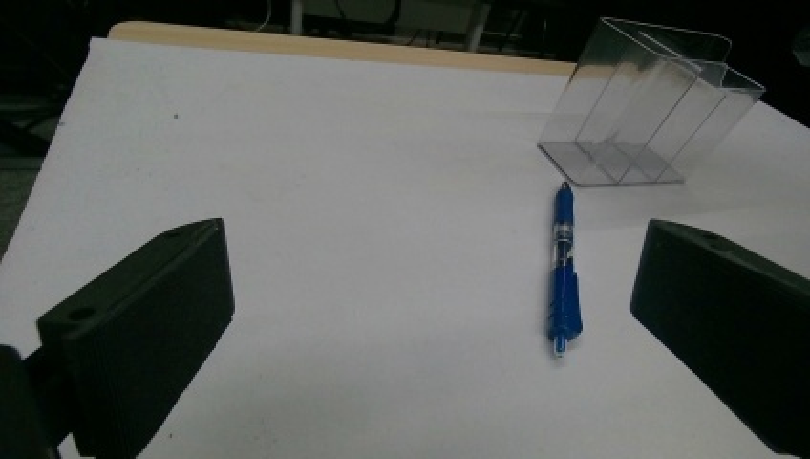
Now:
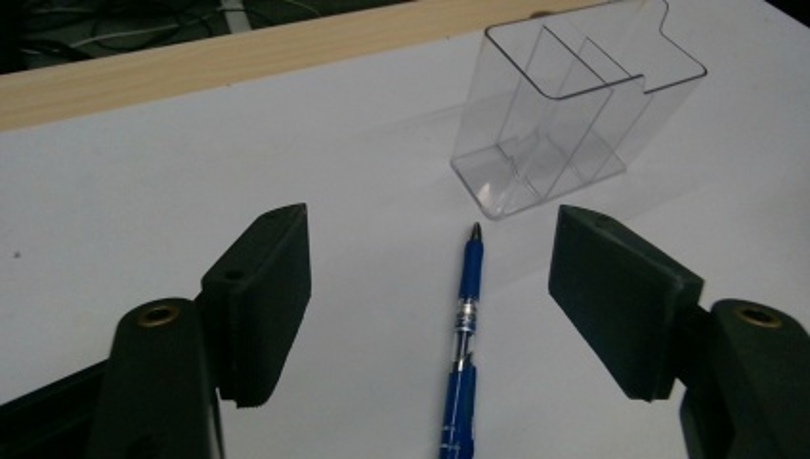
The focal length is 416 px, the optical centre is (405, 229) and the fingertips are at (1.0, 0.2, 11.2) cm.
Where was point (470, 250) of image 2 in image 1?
[561, 195]
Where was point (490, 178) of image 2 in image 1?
[571, 160]
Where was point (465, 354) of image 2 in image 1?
[566, 256]
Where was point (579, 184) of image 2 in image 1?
[646, 180]
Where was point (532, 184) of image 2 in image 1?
[606, 171]
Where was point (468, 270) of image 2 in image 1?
[562, 206]
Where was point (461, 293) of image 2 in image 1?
[556, 221]
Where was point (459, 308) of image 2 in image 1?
[556, 229]
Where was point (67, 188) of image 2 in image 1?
[220, 87]
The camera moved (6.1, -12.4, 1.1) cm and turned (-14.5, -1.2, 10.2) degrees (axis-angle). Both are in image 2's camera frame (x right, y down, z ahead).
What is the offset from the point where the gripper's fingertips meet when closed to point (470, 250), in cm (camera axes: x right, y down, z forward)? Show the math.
Same point in image 1: (561, 195)
Lens distortion: small
With the camera's turn undone = (561, 195) rotated by (14.5, 1.2, -10.2) degrees = (563, 53)
Parallax in y = 53 − 250 = -197 px
Pixels from centre = 53 − 229 = -176 px
Depth = (focal length × move down − pixels from centre × move ahead) / parallax = (416 × (-12.4) − (-176) × 1.1) / (-197) = (-5158.4 − (-193.6)) / (-197) = -4964.8 / (-197) = 25.2 cm
Right of the camera = (x − centre x) × depth / focal length = (470 − 405) × 25.2 / 416 = 3.9 cm
Down from the camera = (y − centre y) × depth / focal length = (250 − 229) × 25.2 / 416 = 1.3 cm
Offset = (right, down, depth) − fingertips = (3.9, 1.3, 25.2) − (1.0, 0.2, 11.2) = (2.9, 1.1, 14.0) cm
Between the fingers? no
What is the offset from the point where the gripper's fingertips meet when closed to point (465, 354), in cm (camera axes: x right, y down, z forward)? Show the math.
Same point in image 1: (566, 256)
Lens distortion: small
With the camera's turn undone = (566, 256) rotated by (14.5, 1.2, -10.2) degrees = (573, 119)
Parallax in y = 119 − 354 = -235 px
Pixels from centre = 119 − 229 = -110 px
Depth = (focal length × move down − pixels from centre × move ahead) / parallax = (416 × (-12.4) − (-110) × 1.1) / (-235) = (-5158.4 − (-121)) / (-235) = -5037.4 / (-235) = 21.4 cm
Right of the camera = (x − centre x) × depth / focal length = (465 − 405) × 21.4 / 416 = 3.1 cm
Down from the camera = (y − centre y) × depth / focal length = (354 − 229) × 21.4 / 416 = 6.4 cm
Offset = (right, down, depth) − fingertips = (3.1, 6.4, 21.4) − (1.0, 0.2, 11.2) = (2.1, 6.2, 10.2) cm
Between the fingers? no
